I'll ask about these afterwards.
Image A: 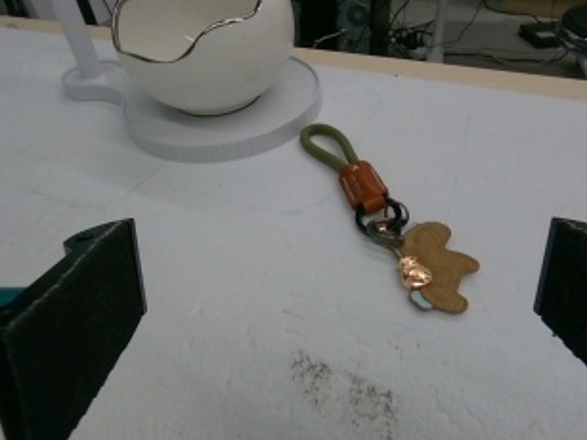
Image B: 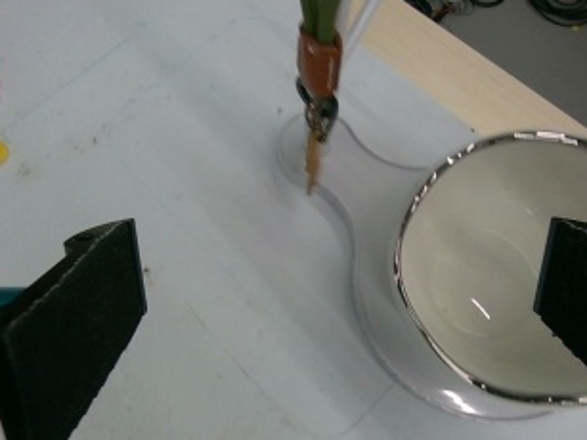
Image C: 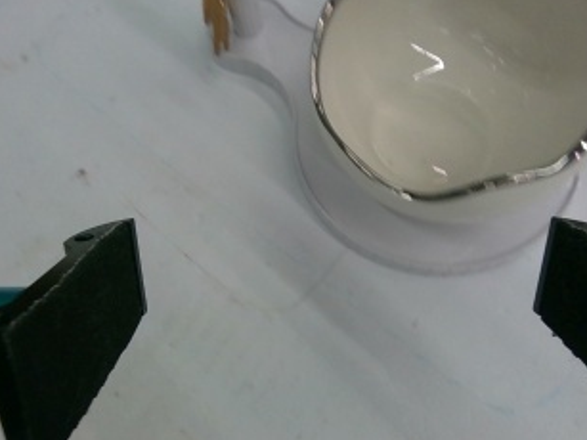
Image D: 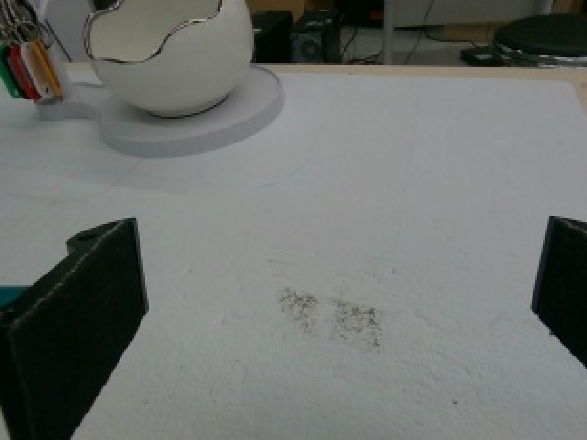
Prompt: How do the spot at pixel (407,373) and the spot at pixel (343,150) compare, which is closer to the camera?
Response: the spot at pixel (407,373)

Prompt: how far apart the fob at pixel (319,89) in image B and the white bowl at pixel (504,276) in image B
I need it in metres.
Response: 0.173 meters

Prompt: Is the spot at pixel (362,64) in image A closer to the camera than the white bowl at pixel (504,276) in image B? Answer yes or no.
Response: no

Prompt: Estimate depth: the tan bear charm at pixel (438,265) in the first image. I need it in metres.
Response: 0.219 meters

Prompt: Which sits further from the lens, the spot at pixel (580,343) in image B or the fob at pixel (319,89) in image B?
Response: the fob at pixel (319,89) in image B

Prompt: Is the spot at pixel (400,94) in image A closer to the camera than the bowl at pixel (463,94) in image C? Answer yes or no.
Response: no

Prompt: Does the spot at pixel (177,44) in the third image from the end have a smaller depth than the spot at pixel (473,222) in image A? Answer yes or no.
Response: no

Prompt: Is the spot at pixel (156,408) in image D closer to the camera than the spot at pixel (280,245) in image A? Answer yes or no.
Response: yes

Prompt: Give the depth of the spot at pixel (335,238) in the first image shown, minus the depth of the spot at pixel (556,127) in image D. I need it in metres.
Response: -0.061 meters

